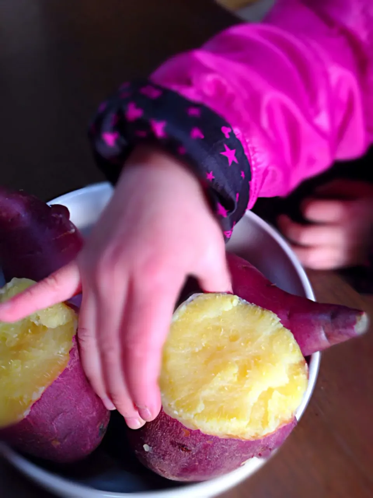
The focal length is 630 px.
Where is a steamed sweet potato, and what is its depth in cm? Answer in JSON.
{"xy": [222, 389], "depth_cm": 25.4}
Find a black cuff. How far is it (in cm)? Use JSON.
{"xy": [177, 138], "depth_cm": 26.5}
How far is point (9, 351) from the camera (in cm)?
25.6
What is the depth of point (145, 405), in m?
0.250
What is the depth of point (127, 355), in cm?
24.4
